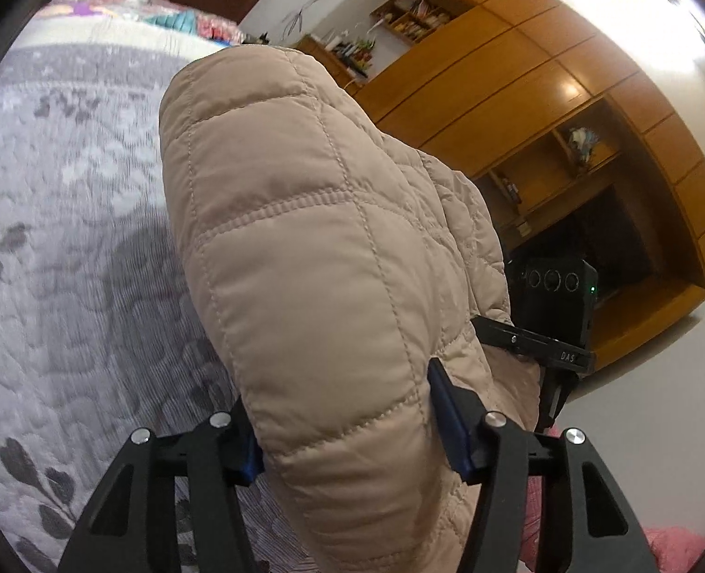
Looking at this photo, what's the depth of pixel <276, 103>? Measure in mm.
86 mm
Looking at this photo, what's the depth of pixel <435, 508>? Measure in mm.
85 mm
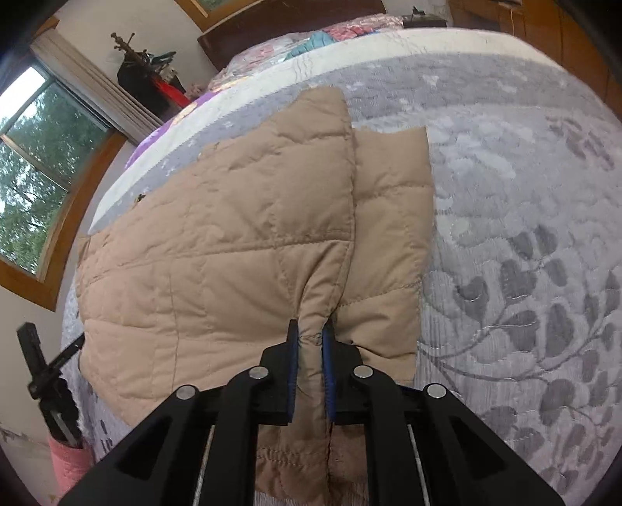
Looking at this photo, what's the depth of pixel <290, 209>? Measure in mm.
133 mm
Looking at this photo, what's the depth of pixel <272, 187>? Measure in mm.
143 mm
